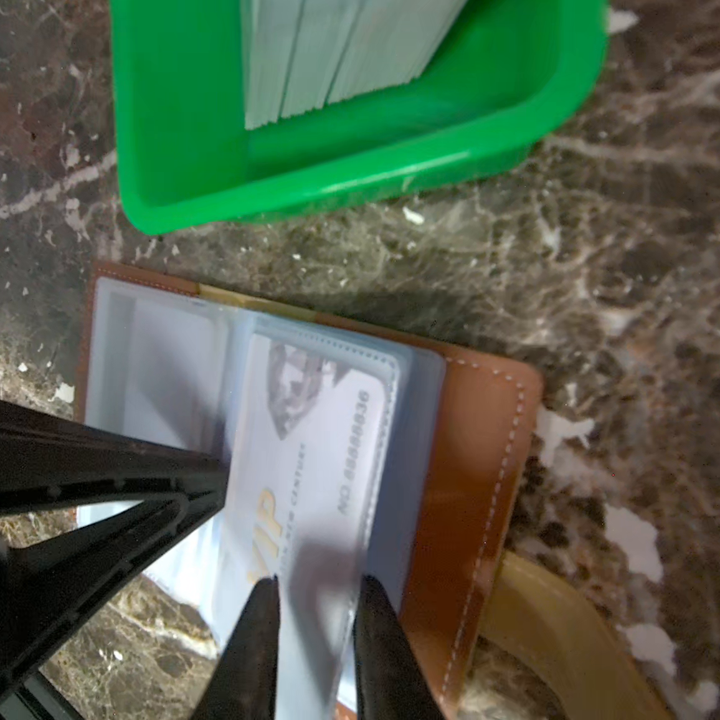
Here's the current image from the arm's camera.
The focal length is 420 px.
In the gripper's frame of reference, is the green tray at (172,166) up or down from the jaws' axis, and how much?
up 8.1 cm
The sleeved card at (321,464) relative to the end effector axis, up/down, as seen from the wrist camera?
up 2.4 cm
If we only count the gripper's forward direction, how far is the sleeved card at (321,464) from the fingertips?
approx. 1.4 cm
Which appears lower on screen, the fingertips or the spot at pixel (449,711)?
the spot at pixel (449,711)
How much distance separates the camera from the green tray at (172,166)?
approx. 10.5 cm
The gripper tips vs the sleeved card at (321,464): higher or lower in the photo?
lower
